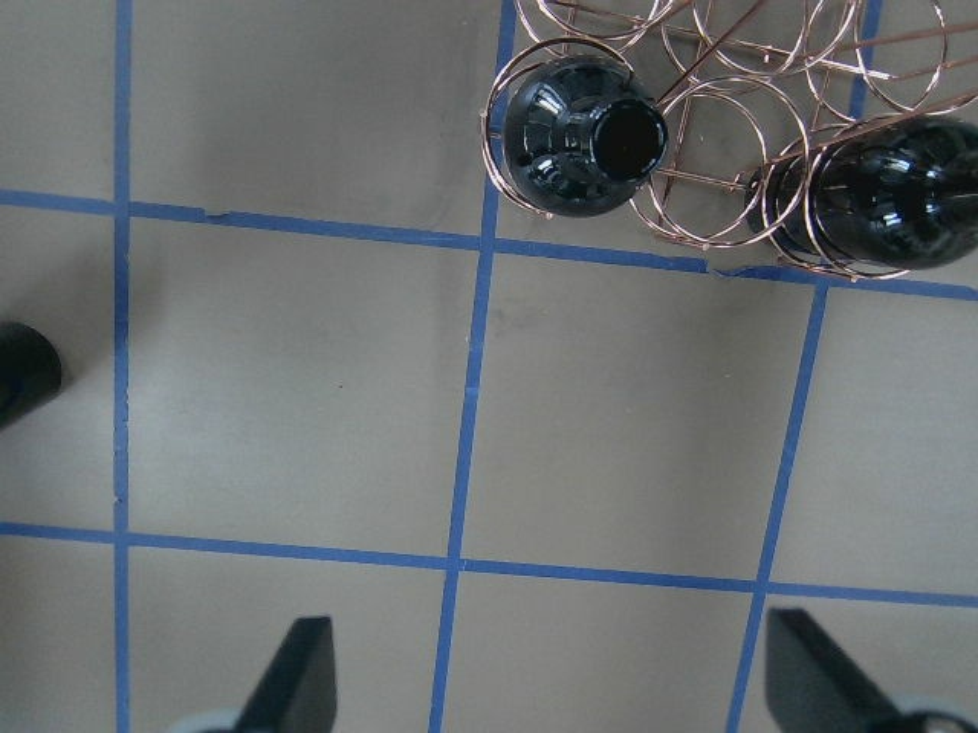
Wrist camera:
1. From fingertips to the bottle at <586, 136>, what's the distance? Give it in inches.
That's about 6.1 in.
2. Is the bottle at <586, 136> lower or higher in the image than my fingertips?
In the image, the bottle at <586, 136> appears higher than the fingertips.
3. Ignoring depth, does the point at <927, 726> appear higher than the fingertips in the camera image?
No.
